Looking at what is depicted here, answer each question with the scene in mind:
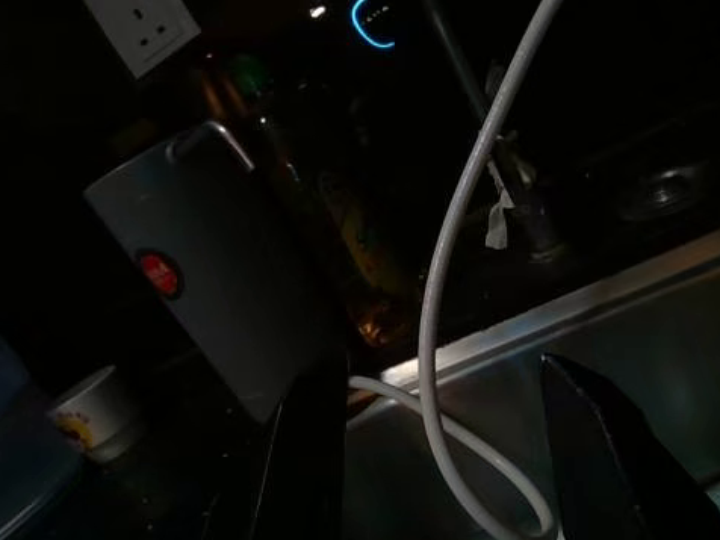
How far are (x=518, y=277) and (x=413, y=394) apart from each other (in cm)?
12.7

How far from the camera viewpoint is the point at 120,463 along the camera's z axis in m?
0.618

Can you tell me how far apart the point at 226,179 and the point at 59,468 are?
375 millimetres

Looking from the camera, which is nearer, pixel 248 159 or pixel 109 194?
pixel 248 159

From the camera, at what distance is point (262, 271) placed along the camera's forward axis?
47.0cm

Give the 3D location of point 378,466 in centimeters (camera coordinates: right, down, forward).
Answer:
(1.5, 15.6, 48.1)

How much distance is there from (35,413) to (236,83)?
0.398 meters

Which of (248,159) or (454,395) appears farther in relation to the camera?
(454,395)

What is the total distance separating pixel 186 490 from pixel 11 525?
0.214m

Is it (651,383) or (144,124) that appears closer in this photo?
(651,383)

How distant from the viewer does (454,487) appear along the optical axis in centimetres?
34.6

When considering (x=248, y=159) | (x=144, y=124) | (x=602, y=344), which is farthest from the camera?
(x=144, y=124)

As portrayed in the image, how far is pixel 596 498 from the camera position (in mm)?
78

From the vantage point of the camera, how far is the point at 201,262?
456 millimetres

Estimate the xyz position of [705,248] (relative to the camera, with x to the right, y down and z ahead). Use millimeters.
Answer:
(232, -14, 395)

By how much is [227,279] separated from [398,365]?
0.153 meters

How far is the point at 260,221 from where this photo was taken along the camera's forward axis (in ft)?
1.546

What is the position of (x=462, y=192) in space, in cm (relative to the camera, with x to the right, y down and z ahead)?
(6.4, -4.8, 37.7)

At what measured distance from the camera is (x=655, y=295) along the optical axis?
1.316 feet

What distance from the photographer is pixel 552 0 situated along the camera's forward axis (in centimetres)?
33.5

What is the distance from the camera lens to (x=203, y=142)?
0.423m

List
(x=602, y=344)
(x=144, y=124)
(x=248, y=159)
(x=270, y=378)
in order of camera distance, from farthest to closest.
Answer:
(x=144, y=124) > (x=270, y=378) > (x=602, y=344) > (x=248, y=159)

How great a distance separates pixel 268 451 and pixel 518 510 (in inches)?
17.54
